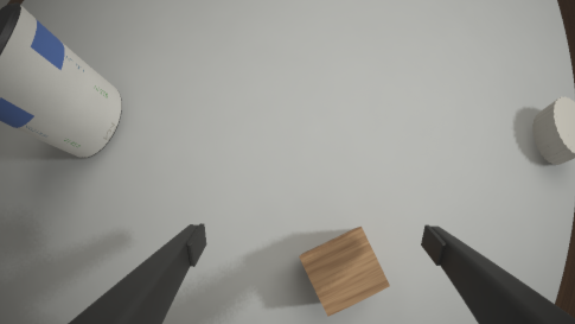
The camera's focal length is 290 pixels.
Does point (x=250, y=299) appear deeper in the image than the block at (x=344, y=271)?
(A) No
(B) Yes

B

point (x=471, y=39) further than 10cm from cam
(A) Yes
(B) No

A

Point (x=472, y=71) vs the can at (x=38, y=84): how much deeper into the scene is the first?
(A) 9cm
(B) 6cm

B

